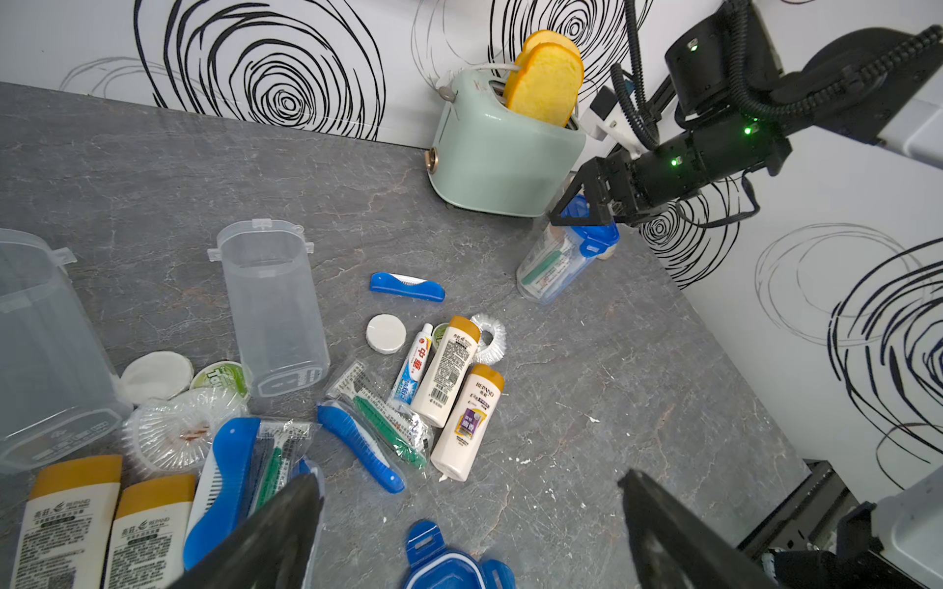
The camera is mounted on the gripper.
Prompt: How should I move, left or right, to get my gripper in line with the toothpaste tube at pixel (417,361)?
Response: left

Prompt: Moving forward 10 inches along where it's aimed, does the hand stay short of the blue handle at pixel (335,420)? (Y/N)
Response: N

Prompt: Is the gripper going to be short of the toothpaste tube at pixel (417,361) even after moving 20 inches in the direction it points? (Y/N)
Response: N

